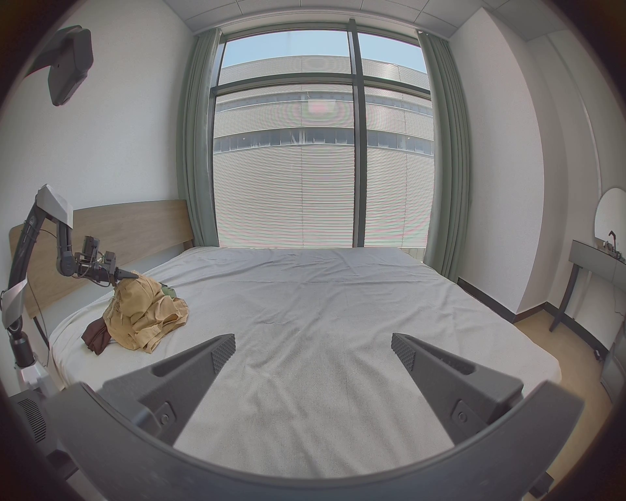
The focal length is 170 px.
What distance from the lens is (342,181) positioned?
1487 mm

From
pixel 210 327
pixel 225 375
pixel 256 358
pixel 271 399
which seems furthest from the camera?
pixel 210 327

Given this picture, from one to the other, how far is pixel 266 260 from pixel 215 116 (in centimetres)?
160.5

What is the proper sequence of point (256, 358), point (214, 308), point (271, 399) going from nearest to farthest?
point (271, 399) → point (256, 358) → point (214, 308)

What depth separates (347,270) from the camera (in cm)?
96.4

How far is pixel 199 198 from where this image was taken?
132.7cm

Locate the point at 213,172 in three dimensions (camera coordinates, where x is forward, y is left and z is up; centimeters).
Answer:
(143.3, 98.2, 77.6)

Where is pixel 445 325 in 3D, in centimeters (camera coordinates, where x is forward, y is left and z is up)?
(45.3, -45.2, -25.5)

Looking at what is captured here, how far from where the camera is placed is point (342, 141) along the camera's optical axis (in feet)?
4.565

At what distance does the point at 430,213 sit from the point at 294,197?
1296 millimetres

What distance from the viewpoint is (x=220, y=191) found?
1.477 m

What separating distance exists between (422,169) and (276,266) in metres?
1.561

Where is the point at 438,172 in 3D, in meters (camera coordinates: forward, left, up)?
(1.226, -1.135, 0.710)

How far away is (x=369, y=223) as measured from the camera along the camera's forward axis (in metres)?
1.476

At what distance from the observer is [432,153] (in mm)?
1284

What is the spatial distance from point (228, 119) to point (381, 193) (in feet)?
5.466

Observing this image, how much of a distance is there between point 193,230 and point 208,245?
0.704ft

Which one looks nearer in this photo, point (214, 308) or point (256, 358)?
point (256, 358)

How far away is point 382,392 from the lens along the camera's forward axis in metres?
0.281

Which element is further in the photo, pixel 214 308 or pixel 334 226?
pixel 334 226

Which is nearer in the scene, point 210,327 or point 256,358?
point 256,358

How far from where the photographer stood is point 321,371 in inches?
14.05

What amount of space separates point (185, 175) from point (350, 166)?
5.097 ft
